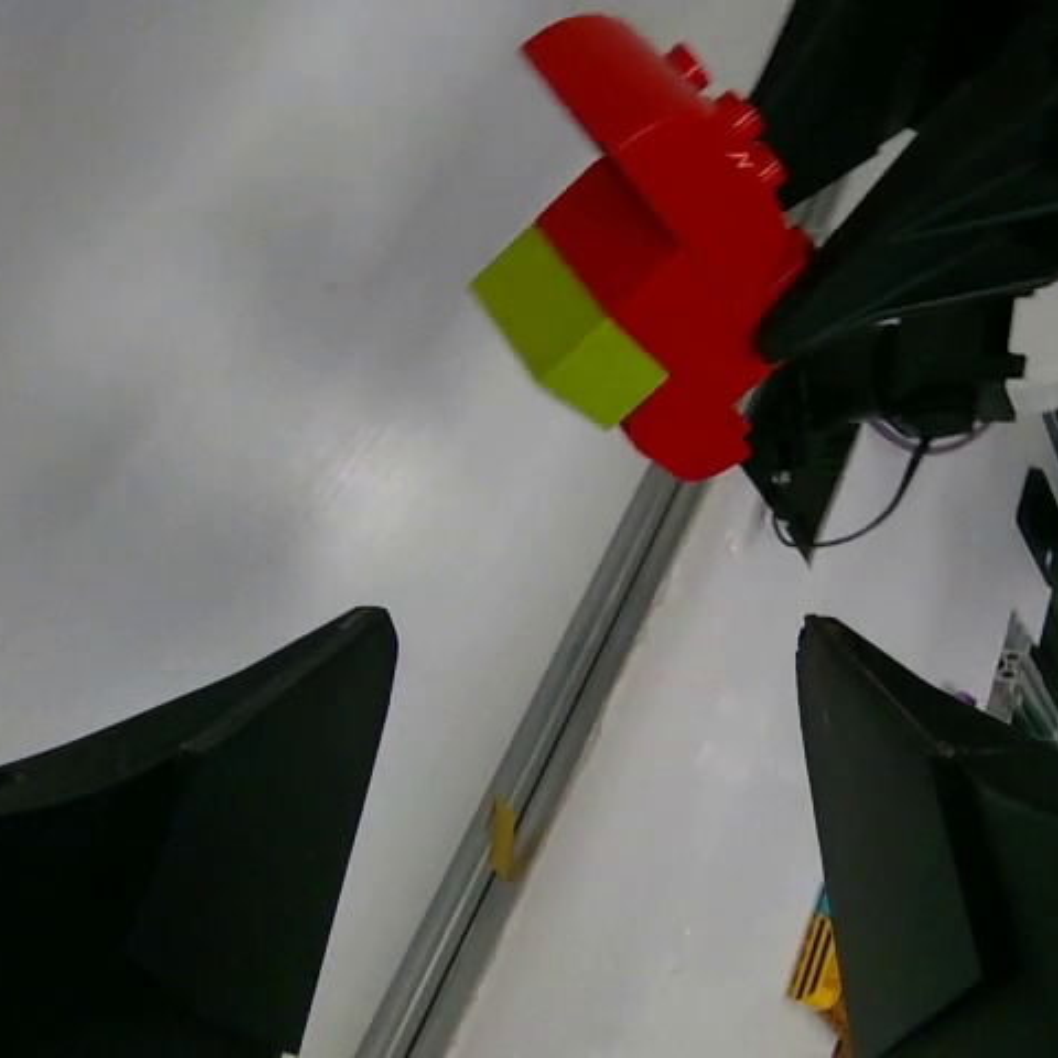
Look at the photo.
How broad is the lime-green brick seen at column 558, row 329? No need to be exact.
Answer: Approx. 19 millimetres
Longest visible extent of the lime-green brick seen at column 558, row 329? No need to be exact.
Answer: Approx. 43 millimetres
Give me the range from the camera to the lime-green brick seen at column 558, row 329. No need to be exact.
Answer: Approx. 174 millimetres
